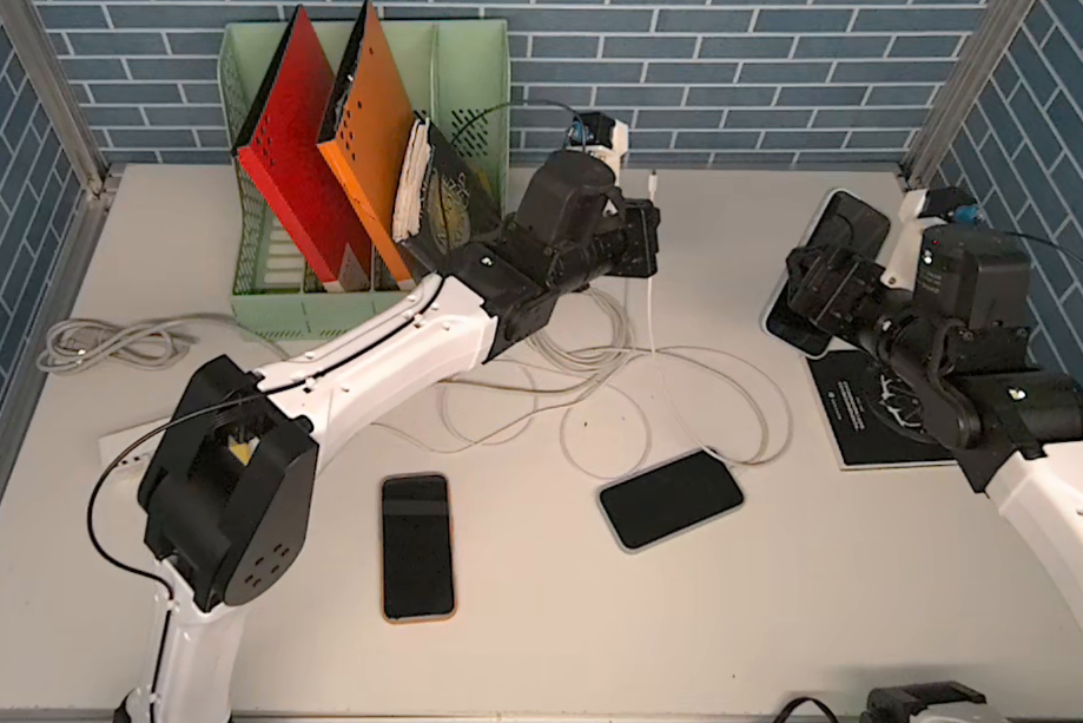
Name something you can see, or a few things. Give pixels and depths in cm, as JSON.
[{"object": "phone with orange case", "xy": [415, 508], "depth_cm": 90.3}]
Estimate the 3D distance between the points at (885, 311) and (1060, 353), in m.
0.486
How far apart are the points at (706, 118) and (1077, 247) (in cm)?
45.9
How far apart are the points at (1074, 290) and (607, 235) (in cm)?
59.2
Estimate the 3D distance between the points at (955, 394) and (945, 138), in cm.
77.9
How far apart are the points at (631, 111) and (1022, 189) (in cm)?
48.6
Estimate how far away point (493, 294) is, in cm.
64.0
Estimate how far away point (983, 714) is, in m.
0.637
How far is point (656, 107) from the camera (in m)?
1.184
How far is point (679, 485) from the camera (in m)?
0.929
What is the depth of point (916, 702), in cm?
65.9
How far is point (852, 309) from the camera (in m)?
0.701
